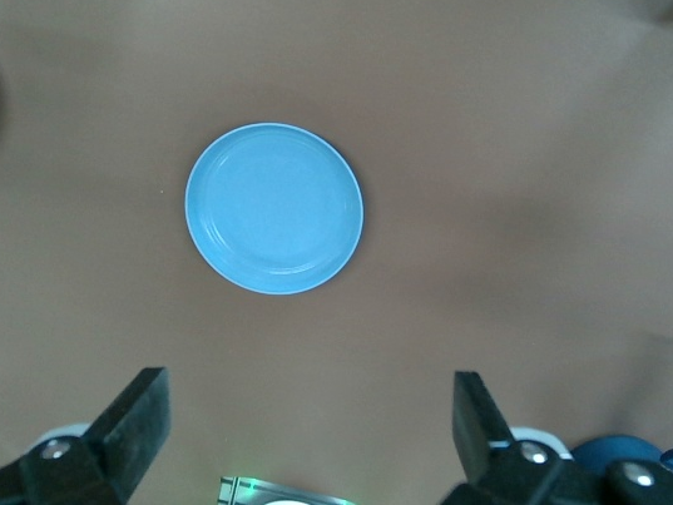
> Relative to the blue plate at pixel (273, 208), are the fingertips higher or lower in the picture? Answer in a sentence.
In the picture, the fingertips appear lower than the blue plate at pixel (273, 208).
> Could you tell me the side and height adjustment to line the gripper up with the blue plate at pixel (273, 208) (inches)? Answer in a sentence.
To center the blue plate at pixel (273, 208) on the tool axis, the gripper moves 2.7 in to the left and 0.4 in up.
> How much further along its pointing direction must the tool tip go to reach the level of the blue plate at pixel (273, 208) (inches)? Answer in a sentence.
The along-axis distance from the fingertips to the blue plate at pixel (273, 208) works out to 15.6 in.
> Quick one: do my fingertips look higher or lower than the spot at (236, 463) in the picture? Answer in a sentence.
The fingertips are higher in the picture.
